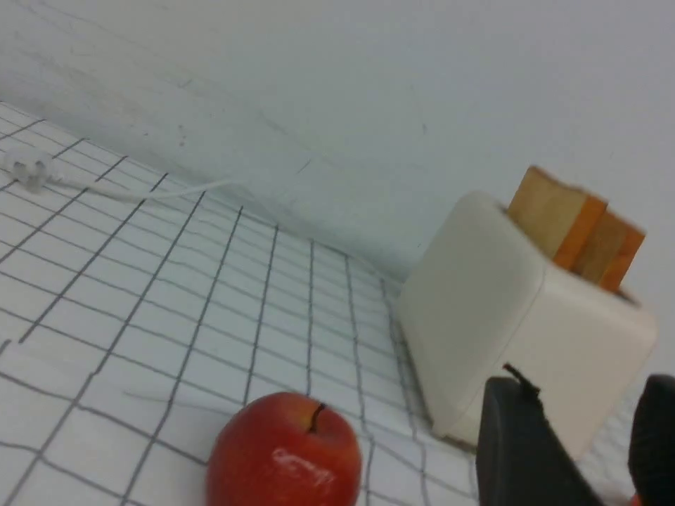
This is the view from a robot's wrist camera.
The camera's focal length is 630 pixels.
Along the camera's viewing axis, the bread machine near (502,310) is 474 millimeters out.
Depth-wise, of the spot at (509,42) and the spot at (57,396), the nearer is the spot at (57,396).
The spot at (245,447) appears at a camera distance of 300 millimeters.
